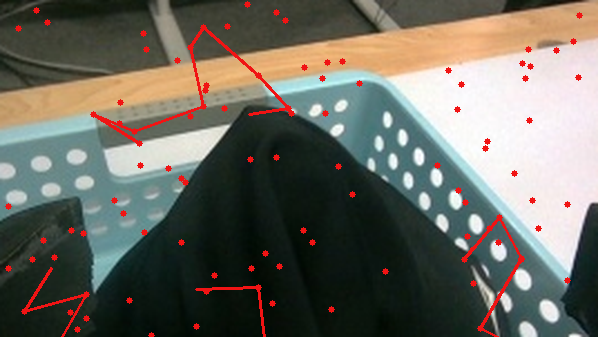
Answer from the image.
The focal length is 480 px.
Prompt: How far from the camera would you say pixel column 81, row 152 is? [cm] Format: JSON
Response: {"estimate_cm": 21.1}

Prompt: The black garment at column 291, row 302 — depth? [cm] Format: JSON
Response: {"estimate_cm": 8.5}

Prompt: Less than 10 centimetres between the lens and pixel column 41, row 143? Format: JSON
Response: {"estimate": false}

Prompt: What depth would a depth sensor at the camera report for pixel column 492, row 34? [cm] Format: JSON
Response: {"estimate_cm": 52.6}

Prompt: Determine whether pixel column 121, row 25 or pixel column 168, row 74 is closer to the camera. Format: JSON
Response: {"estimate": "pixel column 168, row 74"}

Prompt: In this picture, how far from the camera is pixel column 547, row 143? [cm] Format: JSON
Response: {"estimate_cm": 36.5}

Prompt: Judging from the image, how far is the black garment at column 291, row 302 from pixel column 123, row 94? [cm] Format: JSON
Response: {"estimate_cm": 34.9}

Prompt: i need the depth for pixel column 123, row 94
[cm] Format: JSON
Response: {"estimate_cm": 39.3}

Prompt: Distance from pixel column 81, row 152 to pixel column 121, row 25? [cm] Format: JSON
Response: {"estimate_cm": 157.5}

